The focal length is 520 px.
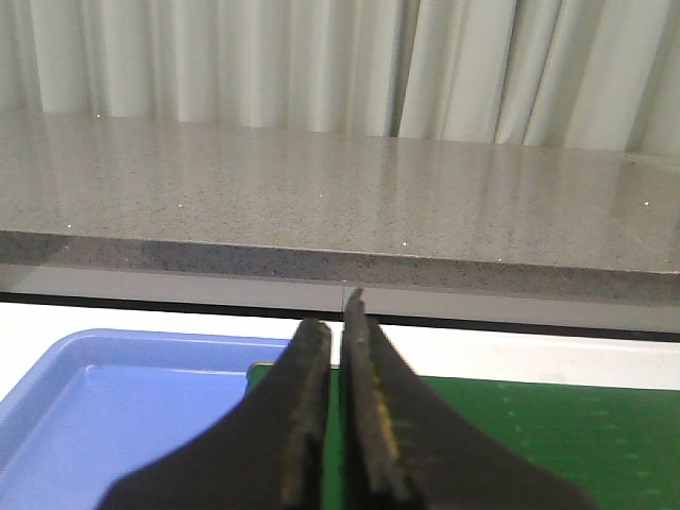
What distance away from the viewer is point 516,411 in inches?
16.09

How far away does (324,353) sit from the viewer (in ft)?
0.34

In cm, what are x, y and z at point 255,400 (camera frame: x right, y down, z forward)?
(-1.3, 2.7, 8.3)

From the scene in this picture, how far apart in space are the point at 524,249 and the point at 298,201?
1.024ft

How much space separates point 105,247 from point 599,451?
1.722ft

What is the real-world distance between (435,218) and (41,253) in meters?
0.49

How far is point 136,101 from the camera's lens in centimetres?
116.4

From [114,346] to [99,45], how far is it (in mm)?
820

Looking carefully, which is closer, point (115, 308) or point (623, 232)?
point (115, 308)

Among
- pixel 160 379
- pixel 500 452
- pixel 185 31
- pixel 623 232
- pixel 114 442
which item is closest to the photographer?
pixel 500 452

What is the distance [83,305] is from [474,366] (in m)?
0.46

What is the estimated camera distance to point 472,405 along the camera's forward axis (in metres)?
0.41

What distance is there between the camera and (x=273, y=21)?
3.554 ft

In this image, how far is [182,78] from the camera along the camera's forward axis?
112.2 centimetres

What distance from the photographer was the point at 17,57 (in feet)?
3.73

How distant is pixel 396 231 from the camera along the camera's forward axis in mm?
671

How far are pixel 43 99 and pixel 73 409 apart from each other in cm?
89.9

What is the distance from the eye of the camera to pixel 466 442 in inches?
2.80

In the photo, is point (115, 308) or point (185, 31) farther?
point (185, 31)

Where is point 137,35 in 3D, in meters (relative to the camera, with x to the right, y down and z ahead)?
(-0.431, -0.415, 1.113)

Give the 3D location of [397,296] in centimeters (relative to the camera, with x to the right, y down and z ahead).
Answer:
(6.8, 7.8, 62.3)

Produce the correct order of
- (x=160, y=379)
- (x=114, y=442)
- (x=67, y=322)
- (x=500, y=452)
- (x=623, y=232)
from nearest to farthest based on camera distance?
(x=500, y=452) → (x=114, y=442) → (x=160, y=379) → (x=67, y=322) → (x=623, y=232)
